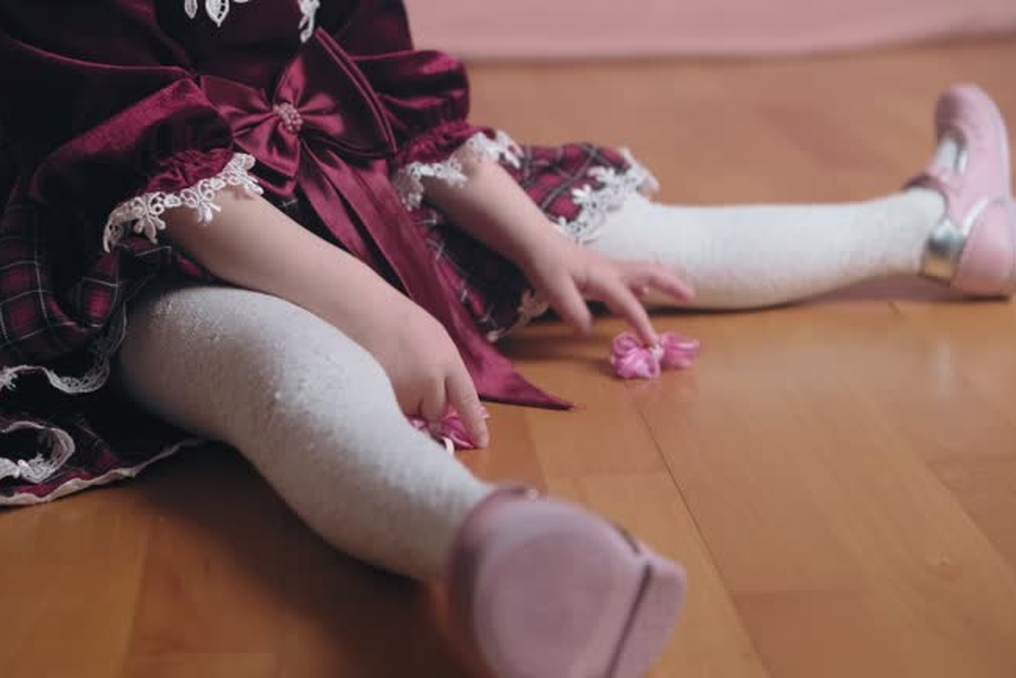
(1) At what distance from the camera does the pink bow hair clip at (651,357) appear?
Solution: Approximately 1.36 m.
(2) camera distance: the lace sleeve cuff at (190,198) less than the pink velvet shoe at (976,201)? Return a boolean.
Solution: True
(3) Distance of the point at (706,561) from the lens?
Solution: Approximately 1.15 m.
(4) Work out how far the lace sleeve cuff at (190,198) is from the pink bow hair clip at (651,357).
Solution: Approximately 0.33 m.
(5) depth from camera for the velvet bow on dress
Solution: Approximately 1.30 m.
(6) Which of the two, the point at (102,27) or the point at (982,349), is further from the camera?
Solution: The point at (982,349).
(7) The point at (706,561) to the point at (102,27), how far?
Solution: Approximately 0.45 m.
